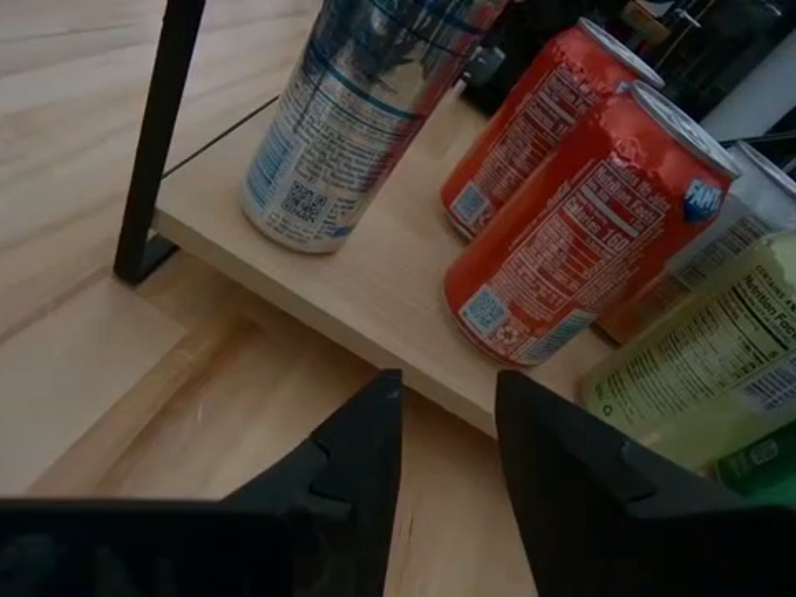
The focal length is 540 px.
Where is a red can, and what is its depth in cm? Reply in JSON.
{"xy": [619, 199], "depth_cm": 19.5}
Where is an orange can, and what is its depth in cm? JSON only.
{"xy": [586, 65], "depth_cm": 25.2}
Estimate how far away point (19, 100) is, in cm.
27.1
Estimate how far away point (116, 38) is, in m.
0.354
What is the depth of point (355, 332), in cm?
22.5
